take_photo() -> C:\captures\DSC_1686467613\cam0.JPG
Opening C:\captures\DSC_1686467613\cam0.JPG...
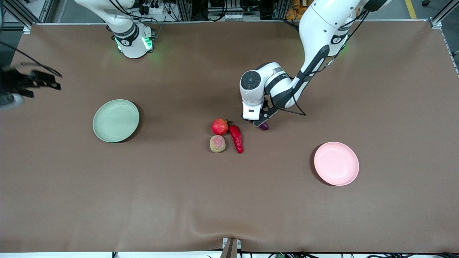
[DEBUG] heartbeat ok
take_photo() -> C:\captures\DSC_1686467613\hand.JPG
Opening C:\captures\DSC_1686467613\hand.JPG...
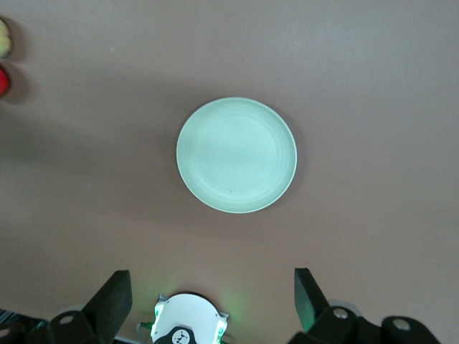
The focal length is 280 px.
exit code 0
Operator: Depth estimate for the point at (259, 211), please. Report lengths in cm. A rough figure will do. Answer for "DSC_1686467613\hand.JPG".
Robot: 58 cm
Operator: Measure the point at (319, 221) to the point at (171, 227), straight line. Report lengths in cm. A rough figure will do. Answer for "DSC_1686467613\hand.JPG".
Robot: 32 cm
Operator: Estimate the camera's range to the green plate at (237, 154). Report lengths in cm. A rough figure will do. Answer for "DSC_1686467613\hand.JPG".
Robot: 53 cm
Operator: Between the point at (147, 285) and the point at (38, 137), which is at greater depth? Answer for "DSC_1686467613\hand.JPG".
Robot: the point at (147, 285)
